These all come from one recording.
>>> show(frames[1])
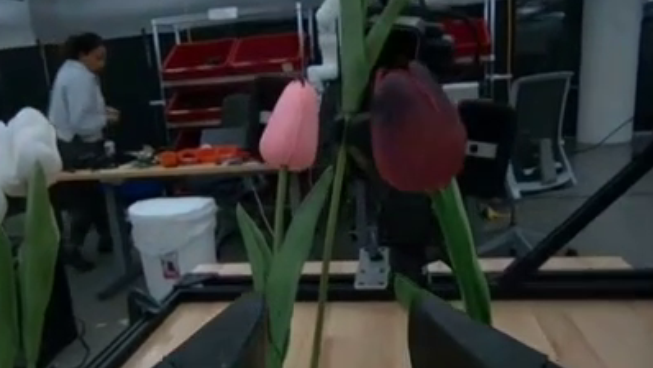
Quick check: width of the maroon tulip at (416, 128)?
0.031 m
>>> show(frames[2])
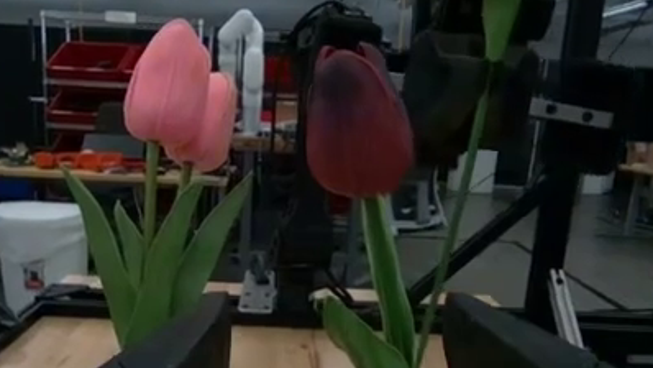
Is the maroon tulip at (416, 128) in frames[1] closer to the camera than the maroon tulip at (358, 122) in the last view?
nope
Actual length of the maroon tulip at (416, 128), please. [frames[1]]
0.044 m
